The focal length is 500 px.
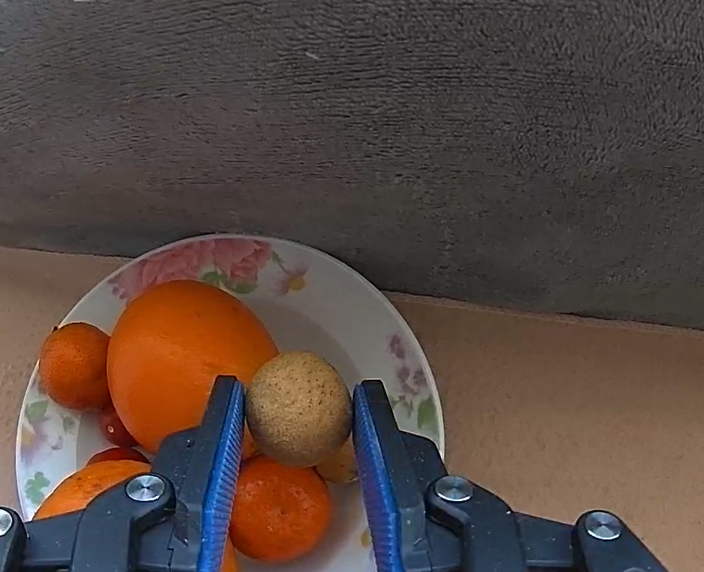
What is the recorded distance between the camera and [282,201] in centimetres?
16.2

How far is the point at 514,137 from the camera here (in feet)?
0.364

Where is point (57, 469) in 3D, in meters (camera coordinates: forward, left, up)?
(0.180, 0.125, -0.082)

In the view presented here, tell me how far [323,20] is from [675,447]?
0.668 ft

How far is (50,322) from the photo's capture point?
233 mm

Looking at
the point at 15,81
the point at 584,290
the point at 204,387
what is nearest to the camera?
the point at 15,81

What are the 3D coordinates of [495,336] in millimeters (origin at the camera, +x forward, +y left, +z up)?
(200, -59, -21)

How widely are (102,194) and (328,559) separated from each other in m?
0.157

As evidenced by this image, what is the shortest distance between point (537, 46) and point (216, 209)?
12.7cm

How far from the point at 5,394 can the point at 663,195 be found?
299mm

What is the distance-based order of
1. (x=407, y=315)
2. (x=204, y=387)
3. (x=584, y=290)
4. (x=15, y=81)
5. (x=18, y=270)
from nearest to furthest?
1. (x=15, y=81)
2. (x=204, y=387)
3. (x=584, y=290)
4. (x=407, y=315)
5. (x=18, y=270)

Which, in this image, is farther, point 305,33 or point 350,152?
point 350,152

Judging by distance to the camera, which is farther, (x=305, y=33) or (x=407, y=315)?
(x=407, y=315)

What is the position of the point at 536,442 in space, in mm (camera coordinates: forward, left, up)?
(183, -74, -61)

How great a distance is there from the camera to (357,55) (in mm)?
98

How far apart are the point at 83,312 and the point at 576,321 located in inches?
8.46

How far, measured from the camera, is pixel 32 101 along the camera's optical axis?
120mm

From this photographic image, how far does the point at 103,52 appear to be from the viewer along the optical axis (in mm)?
104

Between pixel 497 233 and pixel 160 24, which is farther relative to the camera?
pixel 497 233

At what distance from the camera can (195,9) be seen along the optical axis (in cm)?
9.1

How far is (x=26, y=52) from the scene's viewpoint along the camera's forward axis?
0.338ft

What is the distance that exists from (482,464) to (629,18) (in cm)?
16.0

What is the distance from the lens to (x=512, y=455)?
0.182m
